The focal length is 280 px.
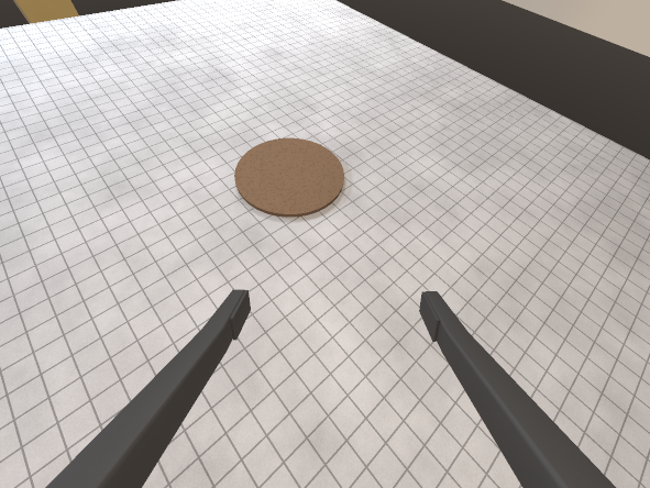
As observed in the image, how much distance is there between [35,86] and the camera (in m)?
0.320

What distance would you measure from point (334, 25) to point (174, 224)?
447mm

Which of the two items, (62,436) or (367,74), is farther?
(367,74)

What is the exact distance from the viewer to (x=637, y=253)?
9.56 inches

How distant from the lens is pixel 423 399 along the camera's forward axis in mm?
172

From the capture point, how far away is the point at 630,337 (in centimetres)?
20.0

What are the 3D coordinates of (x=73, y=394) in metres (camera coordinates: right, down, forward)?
(-0.141, 0.085, 0.165)

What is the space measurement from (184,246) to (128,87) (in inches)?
9.63

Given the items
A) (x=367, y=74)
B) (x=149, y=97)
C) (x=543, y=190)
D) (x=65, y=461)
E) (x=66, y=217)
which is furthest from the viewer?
(x=367, y=74)

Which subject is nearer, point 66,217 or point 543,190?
point 66,217

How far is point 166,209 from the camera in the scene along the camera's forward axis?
239 mm

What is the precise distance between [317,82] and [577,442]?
0.417 metres

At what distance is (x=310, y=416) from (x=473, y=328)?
4.93 inches

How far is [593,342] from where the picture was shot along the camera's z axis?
0.196 meters

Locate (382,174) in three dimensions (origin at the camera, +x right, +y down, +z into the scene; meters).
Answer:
(0.058, -0.070, 0.278)

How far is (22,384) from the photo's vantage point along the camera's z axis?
16.7cm

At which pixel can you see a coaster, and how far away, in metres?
[289,177], 0.262 metres

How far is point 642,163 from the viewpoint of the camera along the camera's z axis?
1.037ft
